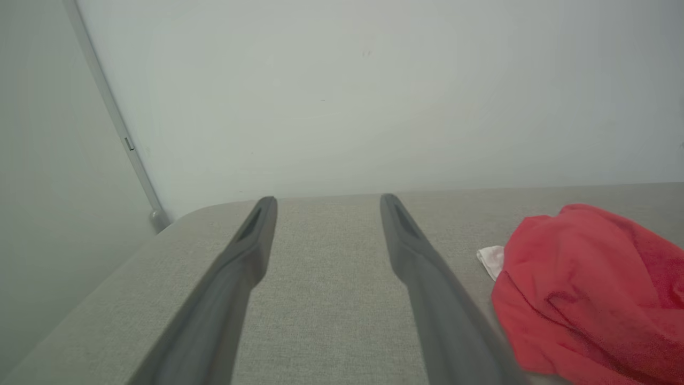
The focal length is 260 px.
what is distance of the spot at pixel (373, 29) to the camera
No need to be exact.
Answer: 54cm
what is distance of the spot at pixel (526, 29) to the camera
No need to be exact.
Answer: 51cm
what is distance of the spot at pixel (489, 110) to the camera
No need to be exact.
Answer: 58cm
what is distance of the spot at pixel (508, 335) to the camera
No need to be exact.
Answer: 21cm
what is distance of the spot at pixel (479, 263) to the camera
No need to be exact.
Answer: 30cm
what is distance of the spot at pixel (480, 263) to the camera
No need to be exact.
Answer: 30cm
